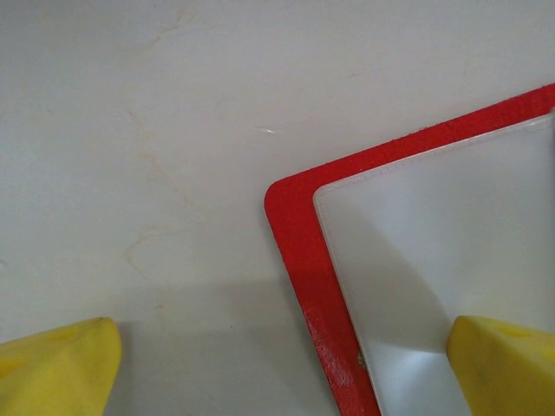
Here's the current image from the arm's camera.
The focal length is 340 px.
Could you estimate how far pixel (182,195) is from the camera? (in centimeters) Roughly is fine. Close to 9cm.
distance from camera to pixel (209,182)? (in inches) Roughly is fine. That's 4in.
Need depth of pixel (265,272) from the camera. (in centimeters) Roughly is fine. The camera is 10cm from pixel (265,272).
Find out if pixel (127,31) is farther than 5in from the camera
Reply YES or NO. NO
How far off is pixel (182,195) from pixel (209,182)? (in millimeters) The distance is about 8mm.
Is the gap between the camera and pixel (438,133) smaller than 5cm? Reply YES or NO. NO
